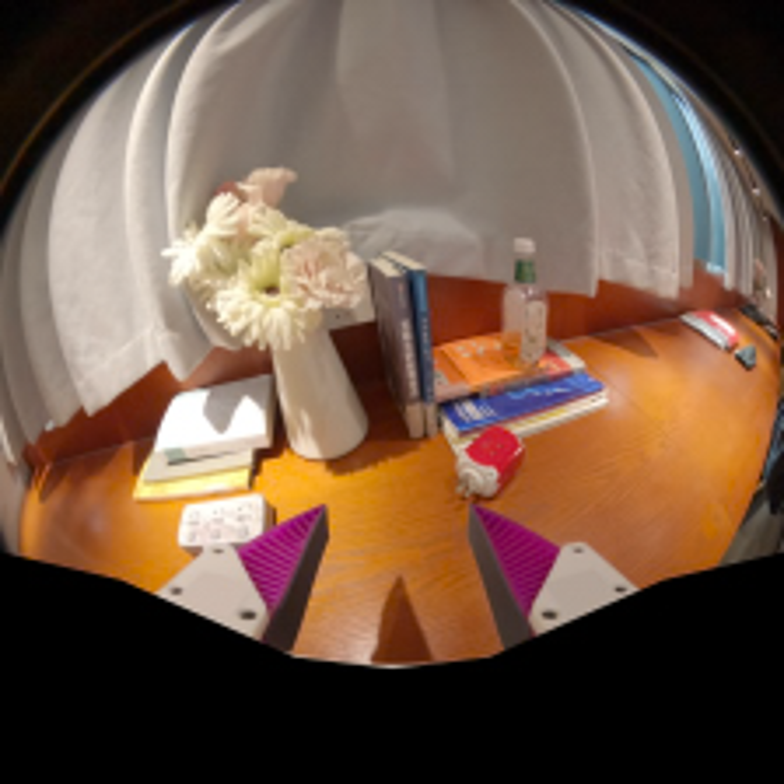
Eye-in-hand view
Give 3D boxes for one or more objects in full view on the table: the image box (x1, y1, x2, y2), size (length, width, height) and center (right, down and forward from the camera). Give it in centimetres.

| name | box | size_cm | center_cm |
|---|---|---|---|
| red and white object | [455, 427, 525, 497] | [7.8, 5.6, 5.5] | [11.8, 9.2, 34.3] |

